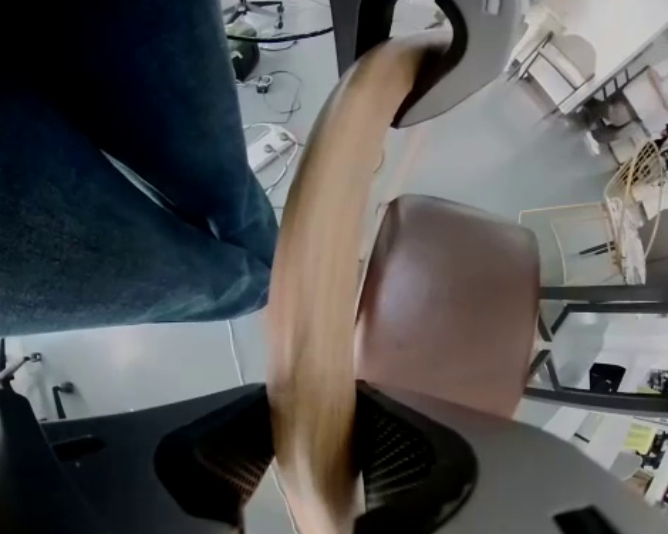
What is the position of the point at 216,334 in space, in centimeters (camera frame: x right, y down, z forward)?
(-39.7, 22.9, 64.7)

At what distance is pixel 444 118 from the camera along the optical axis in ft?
3.061

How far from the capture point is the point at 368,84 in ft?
0.287

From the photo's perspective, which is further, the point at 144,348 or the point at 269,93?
the point at 269,93

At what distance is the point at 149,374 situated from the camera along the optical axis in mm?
584

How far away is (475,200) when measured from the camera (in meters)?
0.875

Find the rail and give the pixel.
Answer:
[323,267]

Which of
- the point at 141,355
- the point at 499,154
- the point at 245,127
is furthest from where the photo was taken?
the point at 499,154

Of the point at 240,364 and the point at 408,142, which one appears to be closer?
the point at 240,364

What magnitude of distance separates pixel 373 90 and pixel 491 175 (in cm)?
119.1

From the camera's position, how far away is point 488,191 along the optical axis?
0.896 m

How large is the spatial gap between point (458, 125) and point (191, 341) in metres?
1.560

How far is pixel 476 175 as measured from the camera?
2.954 feet

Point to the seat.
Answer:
[452,296]

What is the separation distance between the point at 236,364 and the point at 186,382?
0.685ft

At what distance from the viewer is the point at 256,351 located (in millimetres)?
648

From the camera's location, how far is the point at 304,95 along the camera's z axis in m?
0.854

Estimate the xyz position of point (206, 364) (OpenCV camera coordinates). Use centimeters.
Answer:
(-43.2, 33.2, 62.0)

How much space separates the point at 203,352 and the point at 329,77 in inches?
53.38
